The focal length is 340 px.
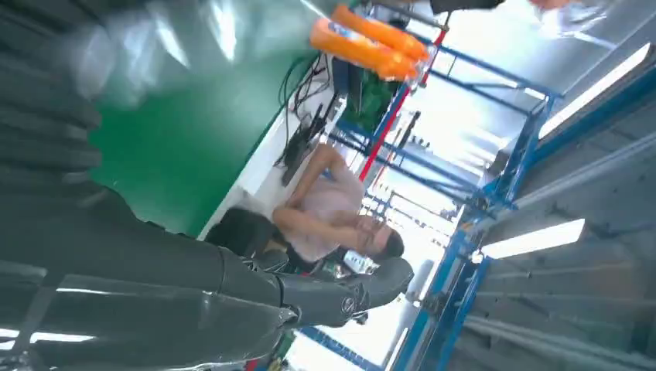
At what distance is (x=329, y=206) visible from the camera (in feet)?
5.093

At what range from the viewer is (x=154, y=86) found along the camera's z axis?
0.486 metres

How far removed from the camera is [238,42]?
0.606 m

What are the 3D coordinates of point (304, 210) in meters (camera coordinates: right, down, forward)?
(-0.111, 0.106, 1.556)

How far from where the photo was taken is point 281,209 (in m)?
1.418

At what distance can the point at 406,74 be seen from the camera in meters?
0.817

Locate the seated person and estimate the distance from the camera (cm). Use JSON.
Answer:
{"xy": [325, 216], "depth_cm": 153.9}

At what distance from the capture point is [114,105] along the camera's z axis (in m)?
0.444

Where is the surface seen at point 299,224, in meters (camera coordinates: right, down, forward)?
(-0.120, 0.155, 1.413)

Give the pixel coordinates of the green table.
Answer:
(170, 147)

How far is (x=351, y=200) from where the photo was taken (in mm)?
1597

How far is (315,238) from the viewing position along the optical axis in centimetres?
145.7
